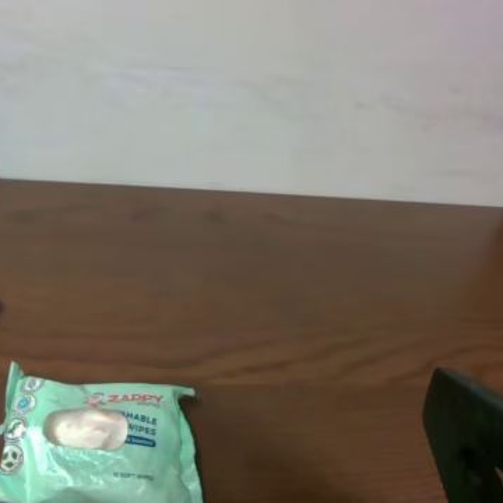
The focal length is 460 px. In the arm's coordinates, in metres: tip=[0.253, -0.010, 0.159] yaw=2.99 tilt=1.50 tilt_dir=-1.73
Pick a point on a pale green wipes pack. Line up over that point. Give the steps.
Pale green wipes pack: pixel (122, 419)
Spot straight below the gripper: below the image
Error right in the image ~ -0.027 m
Error up in the image ~ 0.104 m
Image right, in the arm's axes = (cos(yaw), sin(yaw)) = (cos(2.99), sin(2.99)) = (-0.989, 0.151)
Image up, in the arm's axes = (-sin(yaw), cos(yaw)) = (-0.151, -0.989)
Move = error right * image right + error up * image up = -0.027 * (-0.989, 0.151) + 0.104 * (-0.151, -0.989) = (0.011, -0.107) m
Goal = tip + move = (0.253, -0.010) + (0.011, -0.107) = (0.264, -0.117) m
Length of the move = sqrt(0.011**2 + (-0.107)**2) = 0.108 m
Lined up before the move (within 0.02 m)? 0.108 >= 0.02, so no
